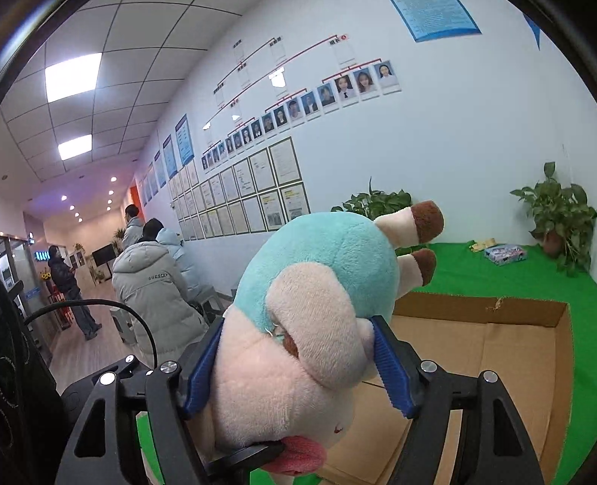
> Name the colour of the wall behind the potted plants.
White
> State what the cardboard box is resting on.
The cardboard box is on a green surface.
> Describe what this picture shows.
A gripper holds a plush toy near an open cardboard box on a green surface, with potted plants, framed papers on the wall and people in a hallway behind.
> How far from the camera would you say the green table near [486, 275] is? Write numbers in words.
eighty-one centimetres
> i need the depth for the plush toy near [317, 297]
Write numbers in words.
nine centimetres
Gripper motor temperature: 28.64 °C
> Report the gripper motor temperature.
28.64 °C
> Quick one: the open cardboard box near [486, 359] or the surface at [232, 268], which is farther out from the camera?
the surface at [232, 268]
